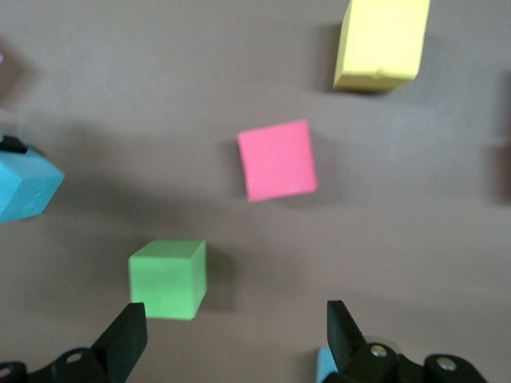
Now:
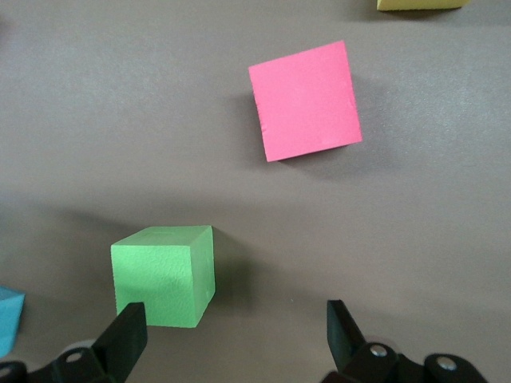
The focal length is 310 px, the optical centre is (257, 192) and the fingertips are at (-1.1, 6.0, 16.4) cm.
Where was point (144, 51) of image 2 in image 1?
[154, 101]
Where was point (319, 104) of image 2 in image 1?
[287, 163]
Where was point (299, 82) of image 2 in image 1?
[274, 147]
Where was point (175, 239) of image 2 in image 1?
[179, 252]
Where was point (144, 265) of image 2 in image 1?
[155, 273]
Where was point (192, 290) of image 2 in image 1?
[190, 291]
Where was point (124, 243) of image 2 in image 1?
[139, 255]
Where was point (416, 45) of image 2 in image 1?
[360, 114]
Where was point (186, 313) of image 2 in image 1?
[185, 309]
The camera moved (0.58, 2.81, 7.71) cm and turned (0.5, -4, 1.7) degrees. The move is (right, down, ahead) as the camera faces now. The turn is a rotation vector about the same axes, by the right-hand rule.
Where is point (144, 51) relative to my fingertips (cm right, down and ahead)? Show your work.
In image 1: (154, 101)
Lens distortion: small
With the camera's turn undone = (154, 101) rotated by (-0.5, 4, -1.7) degrees = (175, 108)
Shift in y = 108 - 51 = 57 px
Pixels from centre = 108 - 192 = -84 px
Depth = (focal length · move down - pixels from centre · move ahead) / shift = (310 · 2.81 - (-84) · 7.71) / 57 = (871.1 - (-647.64)) / 57 = 1518.74 / 57 = 26.6 cm
Right of the camera ≈ -9.8 cm
Down from the camera ≈ -12.3 cm
From the fingertips = (right, down, depth) - fingertips = (-9.8, -12.3, 26.6) - (-1.1, 6.0, 16.4) = (-8.7, -18.3, 10.2) cm
Would closing now pinch that exact spot? no
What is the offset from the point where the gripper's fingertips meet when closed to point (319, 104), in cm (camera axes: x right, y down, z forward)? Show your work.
In image 1: (287, 163)
Lens distortion: small
With the camera's turn undone = (287, 163) rotated by (-0.5, 4, -1.7) degrees = (308, 164)
Shift in y = 164 - 104 = 60 px
Pixels from centre = 164 - 192 = -28 px
Depth = (focal length · move down - pixels from centre · move ahead) / shift = (310 · 2.81 - (-28) · 7.71) / 60 = (871.1 - (-215.88)) / 60 = 1086.98 / 60 = 18.1 cm
Right of the camera = (x - centre x) · depth / focal length = (319 - 257) · 18.1 / 310 = 3.6 cm
Down from the camera = (y - centre y) · depth / focal length = (104 - 192) · 18.1 / 310 = -5.1 cm
From the fingertips = (right, down, depth) - fingertips = (3.6, -5.1, 18.1) - (-1.1, 6.0, 16.4) = (4.7, -11.1, 1.7) cm
Would closing now pinch that exact spot? no
